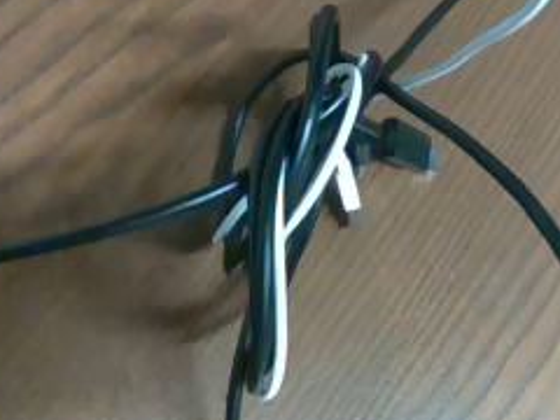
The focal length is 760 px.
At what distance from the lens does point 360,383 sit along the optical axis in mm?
275

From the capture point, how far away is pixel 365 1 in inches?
12.72

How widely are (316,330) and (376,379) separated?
0.029 metres

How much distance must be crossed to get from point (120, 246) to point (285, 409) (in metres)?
0.082

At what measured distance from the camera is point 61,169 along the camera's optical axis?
0.281m

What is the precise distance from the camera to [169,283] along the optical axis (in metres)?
0.275

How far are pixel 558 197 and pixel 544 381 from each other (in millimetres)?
79

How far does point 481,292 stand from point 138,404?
0.444 feet

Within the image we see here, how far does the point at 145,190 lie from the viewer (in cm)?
28.4

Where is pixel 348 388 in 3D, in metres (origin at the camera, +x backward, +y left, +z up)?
(-0.274, -0.026, -0.065)

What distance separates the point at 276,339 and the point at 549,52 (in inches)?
7.42

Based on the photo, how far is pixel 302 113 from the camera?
258 mm

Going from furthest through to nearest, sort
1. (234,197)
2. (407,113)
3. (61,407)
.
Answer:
(407,113)
(234,197)
(61,407)

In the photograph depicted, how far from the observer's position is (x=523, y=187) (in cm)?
30.9

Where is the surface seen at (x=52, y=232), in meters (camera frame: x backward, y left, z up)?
(-0.275, 0.077, -0.008)

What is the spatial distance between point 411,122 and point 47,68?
0.140 metres

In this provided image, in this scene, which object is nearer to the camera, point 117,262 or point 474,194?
point 117,262

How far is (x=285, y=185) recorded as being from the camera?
25.4cm

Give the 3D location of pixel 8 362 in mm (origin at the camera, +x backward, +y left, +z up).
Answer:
(-260, 88, -50)

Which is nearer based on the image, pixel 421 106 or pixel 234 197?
pixel 234 197

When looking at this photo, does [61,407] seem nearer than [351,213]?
Yes

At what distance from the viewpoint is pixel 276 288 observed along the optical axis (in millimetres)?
242

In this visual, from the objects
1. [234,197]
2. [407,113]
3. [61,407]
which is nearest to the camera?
[61,407]
